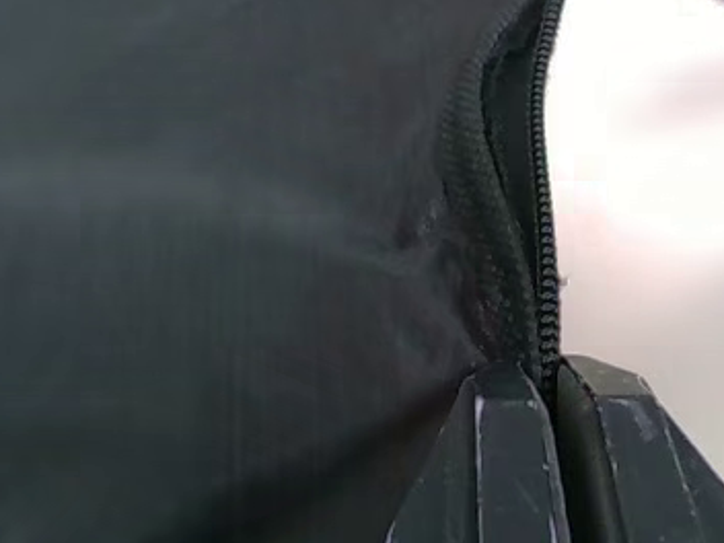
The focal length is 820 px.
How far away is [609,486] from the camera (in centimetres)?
6.2

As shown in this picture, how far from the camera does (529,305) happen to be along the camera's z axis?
0.092 m

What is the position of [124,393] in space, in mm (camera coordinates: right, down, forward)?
(-31, 16, 111)

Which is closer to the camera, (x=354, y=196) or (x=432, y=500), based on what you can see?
(x=432, y=500)

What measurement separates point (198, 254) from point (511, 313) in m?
0.049

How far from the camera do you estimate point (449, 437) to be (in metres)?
0.071

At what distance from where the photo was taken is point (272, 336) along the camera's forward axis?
11.3 centimetres

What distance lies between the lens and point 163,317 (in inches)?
4.59

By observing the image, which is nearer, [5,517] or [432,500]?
[432,500]

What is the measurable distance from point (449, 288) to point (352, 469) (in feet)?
0.092

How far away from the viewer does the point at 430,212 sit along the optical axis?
0.121 meters

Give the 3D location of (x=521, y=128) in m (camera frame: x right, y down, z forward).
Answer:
(0.022, -0.020, 0.114)

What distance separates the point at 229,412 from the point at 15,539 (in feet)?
0.093

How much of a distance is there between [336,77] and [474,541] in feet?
0.340

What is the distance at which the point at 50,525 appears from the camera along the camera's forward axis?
0.101 metres

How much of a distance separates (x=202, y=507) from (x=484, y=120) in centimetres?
6.5

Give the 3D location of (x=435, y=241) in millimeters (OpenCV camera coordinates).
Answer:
(11, -4, 117)

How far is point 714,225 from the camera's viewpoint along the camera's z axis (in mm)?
220

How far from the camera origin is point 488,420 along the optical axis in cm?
7.1

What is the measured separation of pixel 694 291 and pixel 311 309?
123 mm
